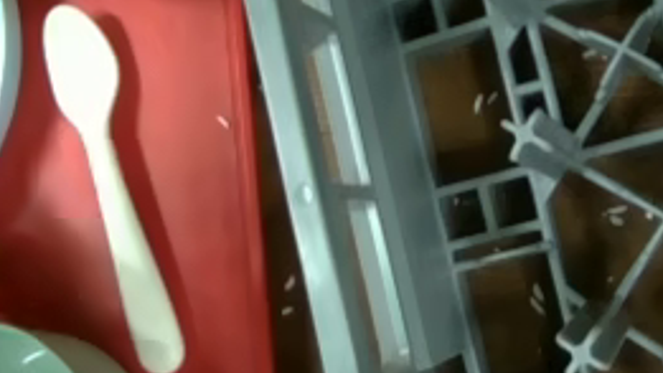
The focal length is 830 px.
What depth does the camera see the point at (54, 125) at? [cm]
36.5
I need to know which is nearer the camera, the point at (570, 54) or the point at (395, 308).
point at (395, 308)
Checking: how far is the point at (384, 13) from my camera right now? [cm]
28.3
i need the depth for the point at (318, 303)
[cm]
20.7
How far into the scene is the point at (435, 298), counting from the camera? [cm]
26.0
Check: the point at (295, 272) nearer than 42 cm to camera?
yep
Between the point at (395, 308) and the point at (54, 125), what's the distance? [cm]
20.2
What's the as-the-crow-flies distance from the point at (384, 13) to the point at (435, 298)? [cm]
9.9
